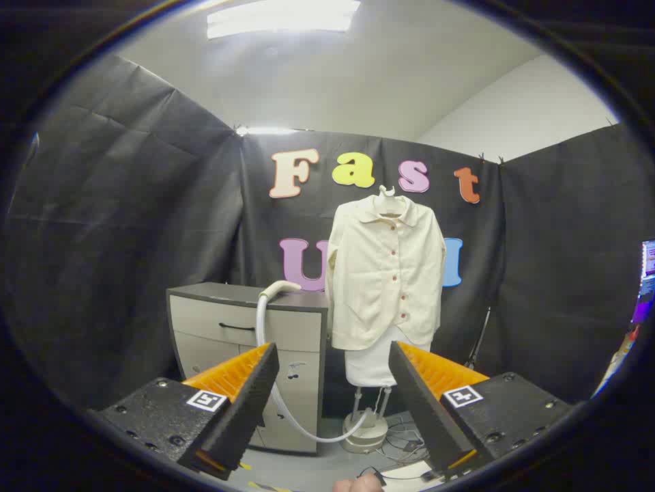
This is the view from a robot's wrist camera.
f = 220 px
Which has the lower depth value, the spot at pixel column 433, row 288 or the grey drawer cabinet?
Answer:
the grey drawer cabinet
I need to know which of the white mannequin form and the spot at pixel column 260, row 251 is farther from the camera.
Answer:
the spot at pixel column 260, row 251
How far is the spot at pixel column 337, row 298 from where the picture was taken?
Answer:
711 millimetres
